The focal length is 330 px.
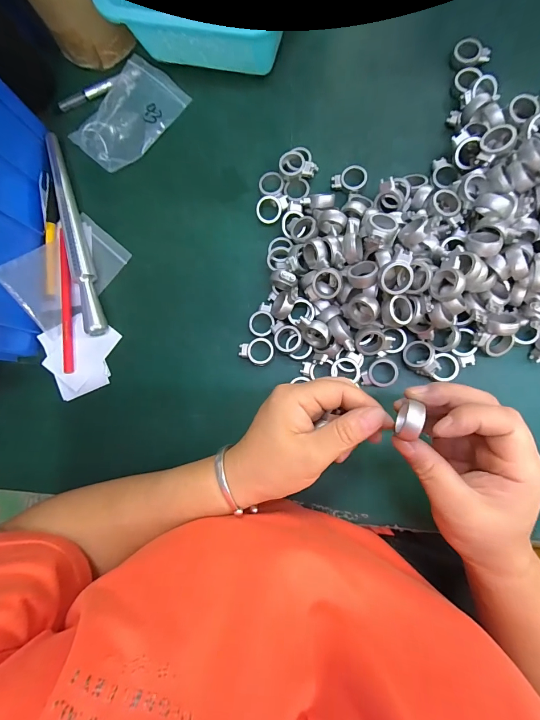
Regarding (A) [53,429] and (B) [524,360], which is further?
(A) [53,429]

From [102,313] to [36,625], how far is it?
0.865 ft

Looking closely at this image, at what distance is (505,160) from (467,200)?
0.051 m

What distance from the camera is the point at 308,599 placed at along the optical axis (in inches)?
7.28

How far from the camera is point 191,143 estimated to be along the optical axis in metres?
0.359

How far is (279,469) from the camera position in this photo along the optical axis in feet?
0.696

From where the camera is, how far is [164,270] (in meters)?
0.350

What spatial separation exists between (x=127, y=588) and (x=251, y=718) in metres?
0.076

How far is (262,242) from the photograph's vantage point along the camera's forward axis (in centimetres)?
33.8

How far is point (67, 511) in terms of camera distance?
0.804ft

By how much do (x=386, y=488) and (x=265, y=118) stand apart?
39.5 centimetres

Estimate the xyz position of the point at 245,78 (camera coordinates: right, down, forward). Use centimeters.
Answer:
(-2.6, -30.4, 35.8)

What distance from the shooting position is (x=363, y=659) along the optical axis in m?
0.166

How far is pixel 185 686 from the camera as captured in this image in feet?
0.429

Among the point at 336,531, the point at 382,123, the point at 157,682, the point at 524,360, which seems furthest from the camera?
the point at 382,123

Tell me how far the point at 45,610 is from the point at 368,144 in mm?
440

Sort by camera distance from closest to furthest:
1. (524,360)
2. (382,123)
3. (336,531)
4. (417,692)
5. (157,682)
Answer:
(157,682) → (417,692) → (336,531) → (524,360) → (382,123)

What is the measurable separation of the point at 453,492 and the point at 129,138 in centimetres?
44.5

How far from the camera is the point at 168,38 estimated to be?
33.4cm

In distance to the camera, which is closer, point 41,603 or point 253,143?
point 41,603

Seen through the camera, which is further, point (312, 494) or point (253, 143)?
point (253, 143)

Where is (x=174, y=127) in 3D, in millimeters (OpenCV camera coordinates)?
(-104, -254, 362)

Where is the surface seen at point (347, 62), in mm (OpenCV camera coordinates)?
(82, -315, 351)
